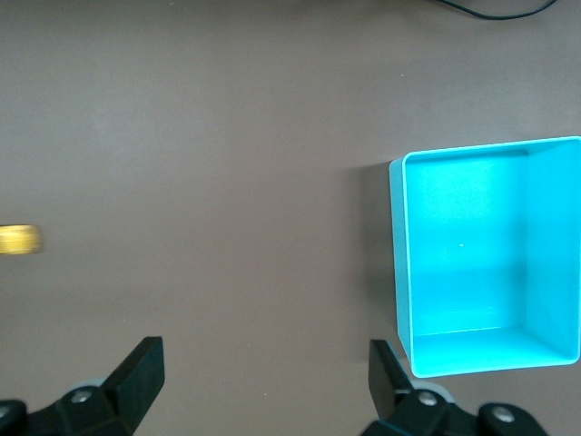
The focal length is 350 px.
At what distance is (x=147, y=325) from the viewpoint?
59.4 cm

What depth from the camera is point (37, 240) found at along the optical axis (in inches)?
22.58

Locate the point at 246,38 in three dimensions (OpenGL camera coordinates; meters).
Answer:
(-0.071, 0.276, -0.532)

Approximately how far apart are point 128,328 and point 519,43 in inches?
30.61

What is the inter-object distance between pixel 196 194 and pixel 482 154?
0.46 meters

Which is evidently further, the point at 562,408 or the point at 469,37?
the point at 562,408

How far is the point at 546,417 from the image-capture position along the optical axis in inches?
24.15

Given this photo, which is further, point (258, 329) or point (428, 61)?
point (258, 329)

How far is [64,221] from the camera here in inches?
22.44

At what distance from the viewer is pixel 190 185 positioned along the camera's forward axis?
562 millimetres

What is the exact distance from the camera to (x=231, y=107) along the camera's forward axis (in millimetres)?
546

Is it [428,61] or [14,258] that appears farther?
[14,258]

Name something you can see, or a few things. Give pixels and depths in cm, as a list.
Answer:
- yellow beetle car [18,239]: 55.5 cm
- empty turquoise bin [545,237]: 53.5 cm
- brown table [200,137]: 55.2 cm

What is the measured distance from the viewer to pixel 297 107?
546 mm

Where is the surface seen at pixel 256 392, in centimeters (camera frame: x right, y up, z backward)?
(-6.3, -30.2, -61.0)

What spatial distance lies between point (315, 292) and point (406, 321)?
15.0cm

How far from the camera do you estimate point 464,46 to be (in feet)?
1.75

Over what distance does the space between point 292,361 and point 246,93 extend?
45.0cm
